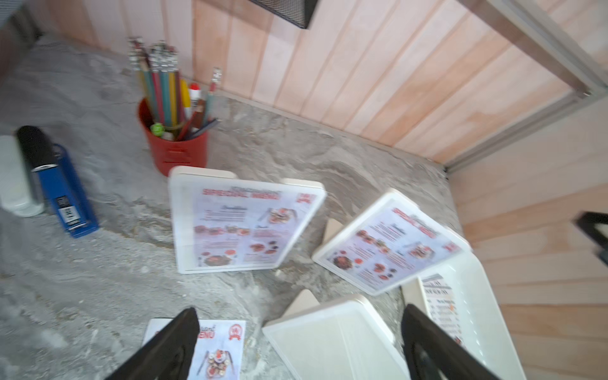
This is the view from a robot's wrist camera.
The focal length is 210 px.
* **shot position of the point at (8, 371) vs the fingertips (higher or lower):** lower
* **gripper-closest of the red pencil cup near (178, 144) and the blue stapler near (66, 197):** red pencil cup
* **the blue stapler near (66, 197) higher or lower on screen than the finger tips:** higher
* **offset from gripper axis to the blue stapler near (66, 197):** left: 31.5 cm, down: 4.5 cm
